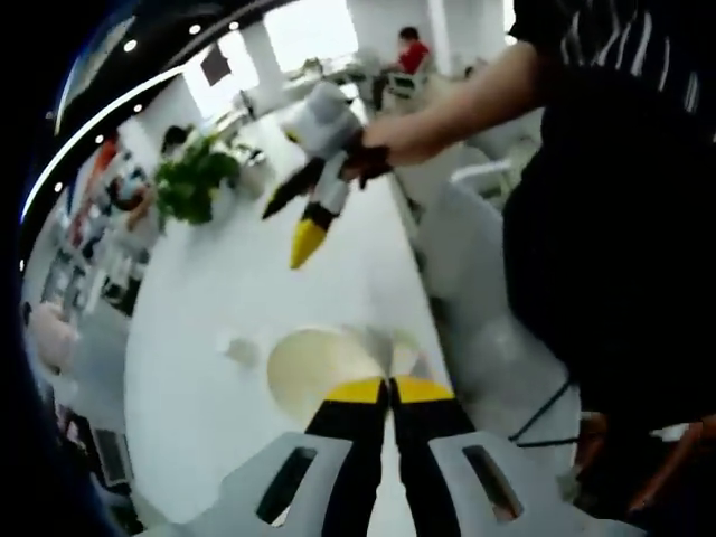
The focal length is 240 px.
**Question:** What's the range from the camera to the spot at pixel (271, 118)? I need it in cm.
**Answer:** 129.9

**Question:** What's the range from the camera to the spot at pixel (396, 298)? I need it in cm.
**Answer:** 41.5

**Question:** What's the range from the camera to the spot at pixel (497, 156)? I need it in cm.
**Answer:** 104.0

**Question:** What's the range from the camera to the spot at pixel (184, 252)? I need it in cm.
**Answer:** 67.0

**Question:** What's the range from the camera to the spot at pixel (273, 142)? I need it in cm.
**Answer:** 95.8

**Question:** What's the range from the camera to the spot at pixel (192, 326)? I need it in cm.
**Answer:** 47.9

